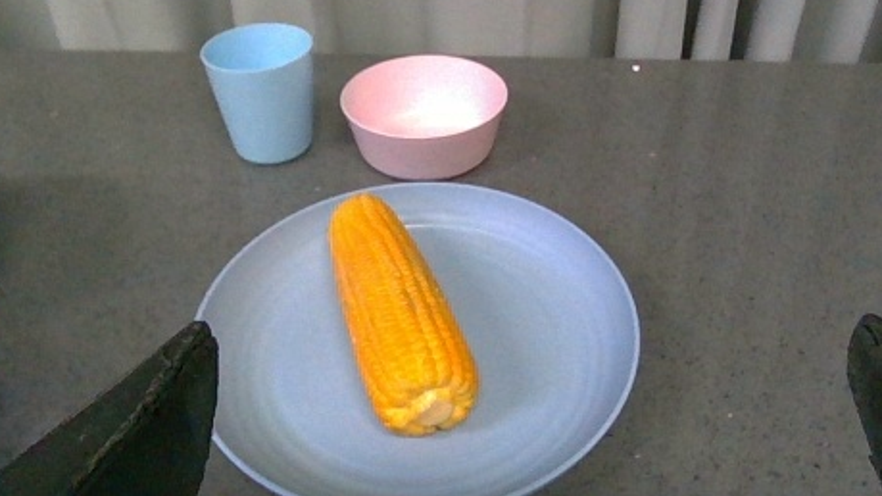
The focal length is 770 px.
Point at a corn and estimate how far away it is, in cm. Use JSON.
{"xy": [402, 308], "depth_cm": 36.5}
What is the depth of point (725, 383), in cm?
39.1
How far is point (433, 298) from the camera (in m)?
0.377
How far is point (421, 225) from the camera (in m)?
0.479
